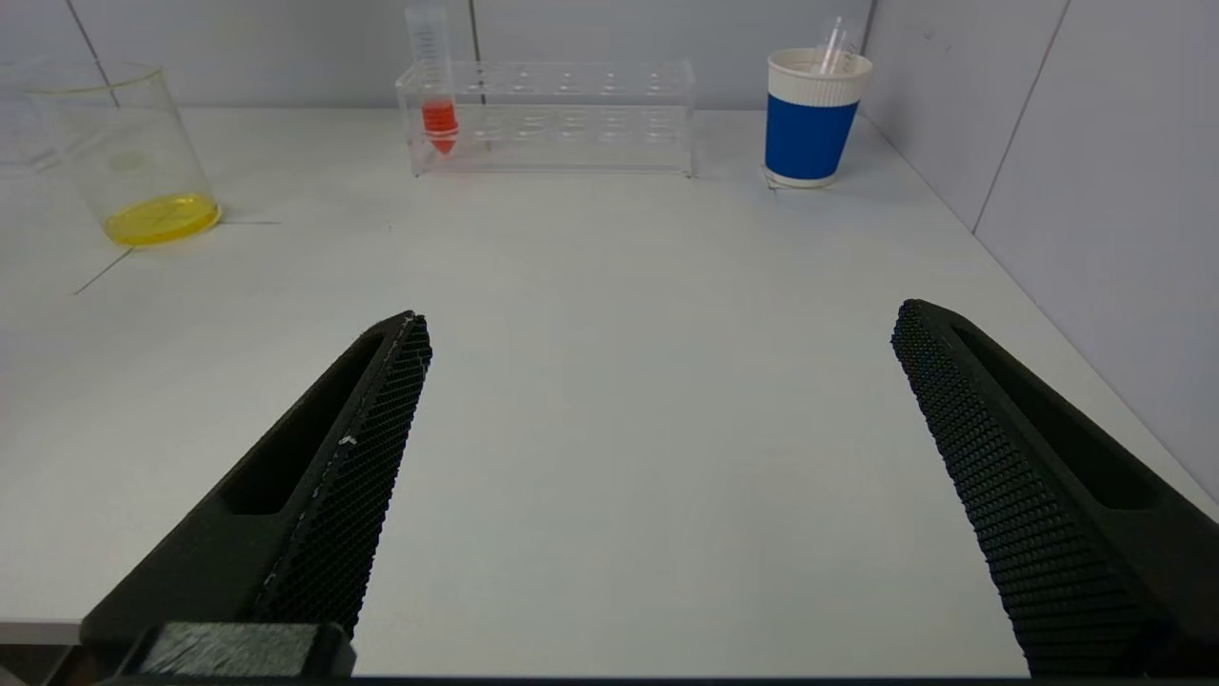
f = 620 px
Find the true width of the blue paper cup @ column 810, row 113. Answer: 6.3 centimeters
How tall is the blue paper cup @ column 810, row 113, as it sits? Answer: 9.0 centimeters
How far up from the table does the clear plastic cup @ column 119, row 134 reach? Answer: 10.4 centimeters
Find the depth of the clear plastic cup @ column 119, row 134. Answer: 38.7 centimeters
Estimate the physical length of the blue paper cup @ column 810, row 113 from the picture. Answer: 11.0 centimeters
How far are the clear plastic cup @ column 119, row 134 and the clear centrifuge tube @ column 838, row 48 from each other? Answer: 62.2 centimeters
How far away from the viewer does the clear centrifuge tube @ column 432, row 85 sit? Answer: 54.3 centimeters
